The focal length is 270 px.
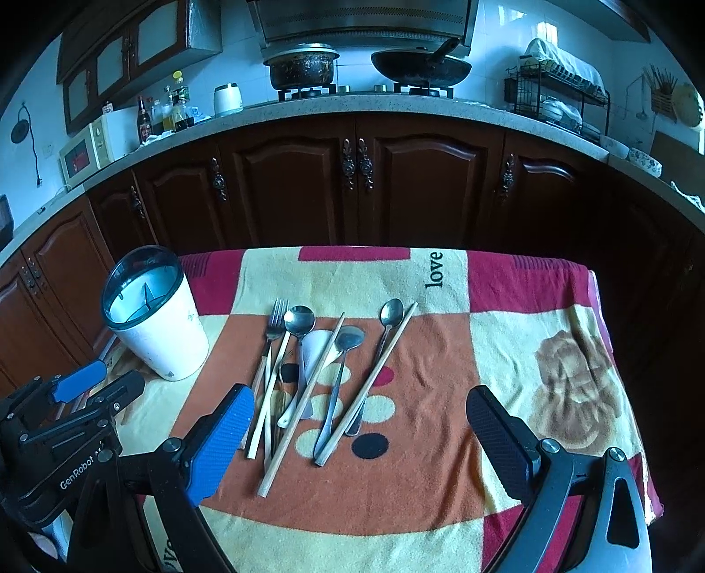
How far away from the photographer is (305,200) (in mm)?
734

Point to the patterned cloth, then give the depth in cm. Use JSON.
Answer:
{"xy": [441, 353], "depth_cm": 31.6}

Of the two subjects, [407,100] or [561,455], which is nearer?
[561,455]

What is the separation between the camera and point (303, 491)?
0.21 m

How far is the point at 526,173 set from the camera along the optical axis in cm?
58.8

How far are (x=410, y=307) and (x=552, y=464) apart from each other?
12.38 inches

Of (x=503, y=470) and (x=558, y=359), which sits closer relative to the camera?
(x=503, y=470)

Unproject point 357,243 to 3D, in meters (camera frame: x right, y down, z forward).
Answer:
(0.006, -0.213, 0.821)

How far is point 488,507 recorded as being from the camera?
17.7cm

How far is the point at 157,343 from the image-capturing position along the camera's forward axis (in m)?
0.24

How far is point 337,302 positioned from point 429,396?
177mm

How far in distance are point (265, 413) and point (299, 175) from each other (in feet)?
2.12

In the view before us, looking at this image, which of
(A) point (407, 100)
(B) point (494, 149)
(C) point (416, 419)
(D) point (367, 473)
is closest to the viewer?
(D) point (367, 473)

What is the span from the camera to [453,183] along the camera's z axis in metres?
0.66

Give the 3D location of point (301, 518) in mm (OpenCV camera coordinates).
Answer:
(-47, 181, 186)

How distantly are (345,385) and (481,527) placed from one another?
0.21 metres

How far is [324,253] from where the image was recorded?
0.39 meters

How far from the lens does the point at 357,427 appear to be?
25.3 cm
